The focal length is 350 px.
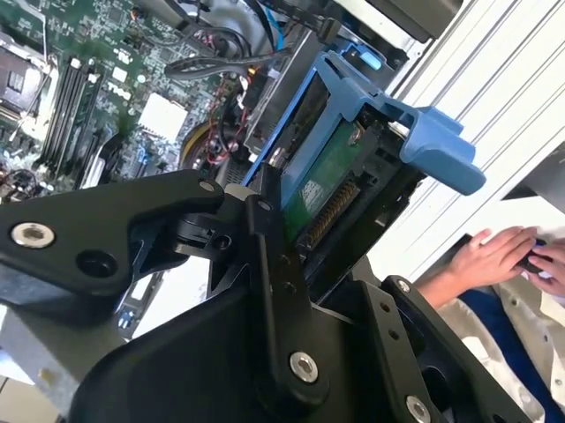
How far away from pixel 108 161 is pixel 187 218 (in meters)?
0.328

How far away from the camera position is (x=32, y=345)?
6.1 cm

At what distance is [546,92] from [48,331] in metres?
0.524

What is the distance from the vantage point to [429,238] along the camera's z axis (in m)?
0.525

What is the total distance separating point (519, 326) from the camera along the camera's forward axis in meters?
0.745

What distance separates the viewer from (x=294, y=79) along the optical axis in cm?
26.4

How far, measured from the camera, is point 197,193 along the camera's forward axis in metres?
0.101

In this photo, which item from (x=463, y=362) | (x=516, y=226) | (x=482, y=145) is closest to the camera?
(x=463, y=362)

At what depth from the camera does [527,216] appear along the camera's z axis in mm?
599

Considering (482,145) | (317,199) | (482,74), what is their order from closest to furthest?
(317,199), (482,74), (482,145)

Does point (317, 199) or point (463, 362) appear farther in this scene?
point (317, 199)

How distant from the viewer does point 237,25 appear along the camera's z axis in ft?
1.208

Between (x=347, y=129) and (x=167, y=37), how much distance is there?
32.4cm

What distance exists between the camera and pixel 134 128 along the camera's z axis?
0.415 meters

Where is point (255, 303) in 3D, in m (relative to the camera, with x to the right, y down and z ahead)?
(-0.006, 0.021, 0.079)

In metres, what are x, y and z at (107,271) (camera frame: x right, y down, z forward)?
(-0.034, 0.012, 0.068)

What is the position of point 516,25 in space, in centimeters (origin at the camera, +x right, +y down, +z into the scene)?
(25.5, -20.0, 37.6)

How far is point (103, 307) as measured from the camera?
0.212 feet

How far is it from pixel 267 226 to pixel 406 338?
0.048 meters

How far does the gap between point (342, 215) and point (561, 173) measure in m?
0.495

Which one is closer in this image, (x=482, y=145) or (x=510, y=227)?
(x=482, y=145)

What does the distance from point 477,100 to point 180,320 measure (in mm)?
459

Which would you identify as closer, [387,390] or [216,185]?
[387,390]
